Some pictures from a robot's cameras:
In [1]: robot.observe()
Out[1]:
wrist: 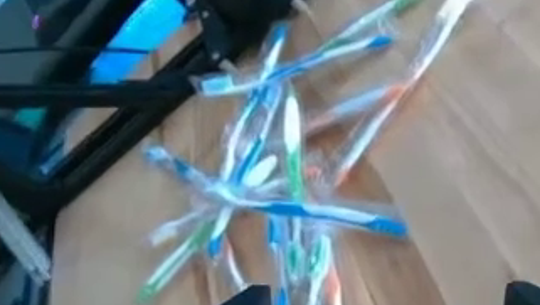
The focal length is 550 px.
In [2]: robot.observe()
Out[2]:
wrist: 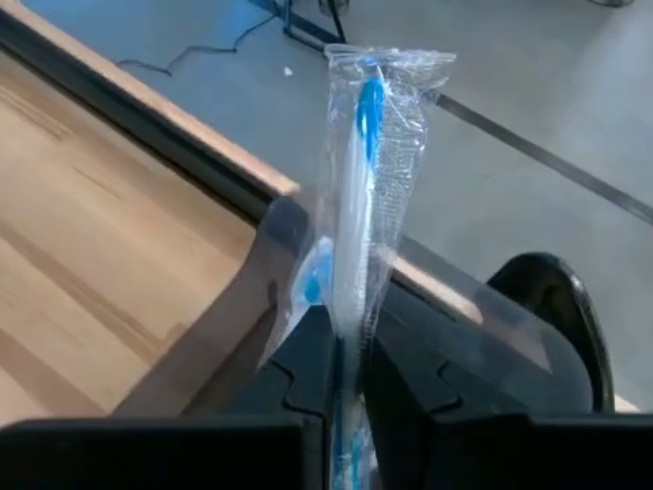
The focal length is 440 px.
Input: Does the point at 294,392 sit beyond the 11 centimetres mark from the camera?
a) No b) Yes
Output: a) No
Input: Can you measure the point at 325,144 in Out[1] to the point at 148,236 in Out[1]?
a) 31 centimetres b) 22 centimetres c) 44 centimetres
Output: b) 22 centimetres
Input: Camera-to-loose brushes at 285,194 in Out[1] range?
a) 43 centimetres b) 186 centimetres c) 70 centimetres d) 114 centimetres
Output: a) 43 centimetres
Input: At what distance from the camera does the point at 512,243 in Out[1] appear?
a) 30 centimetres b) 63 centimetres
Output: a) 30 centimetres
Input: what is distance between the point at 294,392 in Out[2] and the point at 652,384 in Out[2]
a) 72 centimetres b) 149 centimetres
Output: b) 149 centimetres
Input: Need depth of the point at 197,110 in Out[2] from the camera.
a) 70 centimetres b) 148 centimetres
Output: b) 148 centimetres
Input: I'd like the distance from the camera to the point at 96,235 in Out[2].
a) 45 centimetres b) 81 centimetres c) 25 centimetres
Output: c) 25 centimetres
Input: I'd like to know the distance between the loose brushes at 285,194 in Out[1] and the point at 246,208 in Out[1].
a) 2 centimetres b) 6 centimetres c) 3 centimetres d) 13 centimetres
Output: c) 3 centimetres
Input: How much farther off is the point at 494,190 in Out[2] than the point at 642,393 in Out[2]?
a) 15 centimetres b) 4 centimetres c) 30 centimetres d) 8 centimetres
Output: c) 30 centimetres
